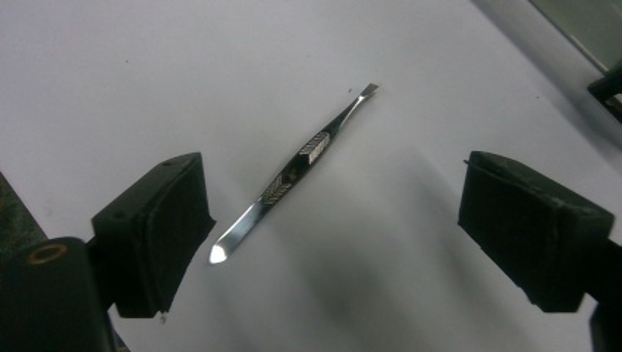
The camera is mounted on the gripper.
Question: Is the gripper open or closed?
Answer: It is open.

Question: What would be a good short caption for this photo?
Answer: A pair of metal tweezers lies on a plain white surface in front of a robot gripper.

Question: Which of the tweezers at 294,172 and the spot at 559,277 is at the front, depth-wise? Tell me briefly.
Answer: The spot at 559,277 is the nearer one.

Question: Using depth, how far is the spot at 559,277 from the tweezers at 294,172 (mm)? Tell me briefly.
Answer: It comes to 81 mm.

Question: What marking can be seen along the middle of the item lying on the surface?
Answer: It has patches of light, slanted lines on a dark background.

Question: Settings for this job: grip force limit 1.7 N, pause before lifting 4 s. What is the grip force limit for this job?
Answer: The grip force limit is 1.7 N.

